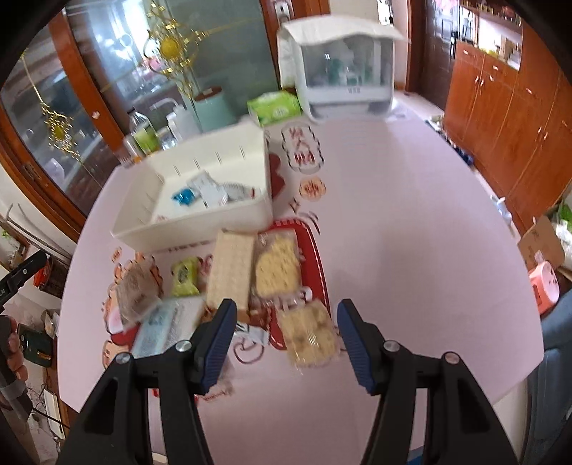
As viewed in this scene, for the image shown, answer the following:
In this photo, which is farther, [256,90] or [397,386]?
[256,90]

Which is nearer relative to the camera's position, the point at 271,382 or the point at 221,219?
the point at 271,382

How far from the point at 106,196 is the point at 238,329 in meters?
0.699

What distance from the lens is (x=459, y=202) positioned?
33.5 centimetres

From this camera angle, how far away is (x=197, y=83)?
520 mm

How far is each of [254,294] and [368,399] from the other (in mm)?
210

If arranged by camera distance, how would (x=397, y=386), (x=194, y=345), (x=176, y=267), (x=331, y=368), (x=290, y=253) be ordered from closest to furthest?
(x=397, y=386)
(x=194, y=345)
(x=331, y=368)
(x=290, y=253)
(x=176, y=267)

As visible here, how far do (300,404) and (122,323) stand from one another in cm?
30.7

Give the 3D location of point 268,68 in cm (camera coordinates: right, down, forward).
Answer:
(-5.8, -56.6, 52.7)

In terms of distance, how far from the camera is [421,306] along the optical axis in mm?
261

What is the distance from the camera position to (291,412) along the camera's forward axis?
0.220m

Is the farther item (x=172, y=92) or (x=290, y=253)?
(x=172, y=92)

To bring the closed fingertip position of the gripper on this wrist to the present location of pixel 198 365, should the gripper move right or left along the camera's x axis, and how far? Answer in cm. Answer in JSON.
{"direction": "left", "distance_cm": 3.4}

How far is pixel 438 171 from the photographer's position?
1.255 ft

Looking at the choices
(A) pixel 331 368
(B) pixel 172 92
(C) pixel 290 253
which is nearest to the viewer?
(A) pixel 331 368

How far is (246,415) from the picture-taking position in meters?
0.223

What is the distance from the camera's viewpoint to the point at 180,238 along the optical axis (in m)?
0.350

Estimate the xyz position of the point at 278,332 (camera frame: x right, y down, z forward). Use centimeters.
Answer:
(-1.1, 11.6, 27.9)

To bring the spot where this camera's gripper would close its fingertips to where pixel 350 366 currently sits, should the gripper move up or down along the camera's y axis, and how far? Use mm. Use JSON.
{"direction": "down", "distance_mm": 117}

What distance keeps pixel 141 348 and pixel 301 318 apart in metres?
0.235

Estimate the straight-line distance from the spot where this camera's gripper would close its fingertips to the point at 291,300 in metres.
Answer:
0.168

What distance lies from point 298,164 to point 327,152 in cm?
7.5

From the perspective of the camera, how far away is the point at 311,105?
469 mm

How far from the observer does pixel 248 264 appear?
296mm

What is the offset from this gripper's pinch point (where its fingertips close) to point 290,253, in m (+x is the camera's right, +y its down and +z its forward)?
(0.004, -0.026, 0.175)

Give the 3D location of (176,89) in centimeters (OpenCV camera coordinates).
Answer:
(-36.4, -51.5, 51.3)

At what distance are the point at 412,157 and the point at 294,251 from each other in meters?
0.363
